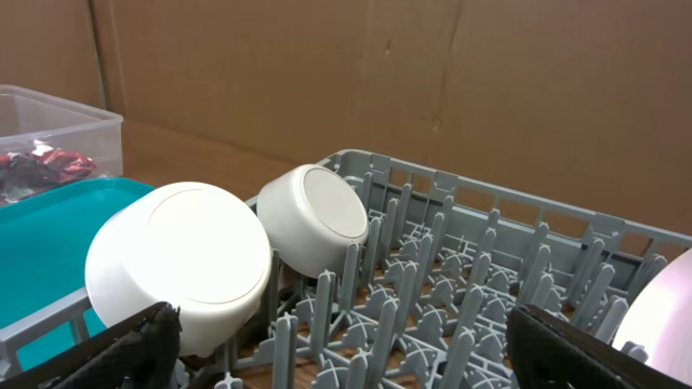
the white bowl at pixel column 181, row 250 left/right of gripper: left
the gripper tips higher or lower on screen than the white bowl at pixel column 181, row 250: lower
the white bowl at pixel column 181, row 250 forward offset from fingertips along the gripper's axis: 0.114 m
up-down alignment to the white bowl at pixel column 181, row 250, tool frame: 0.054 m down
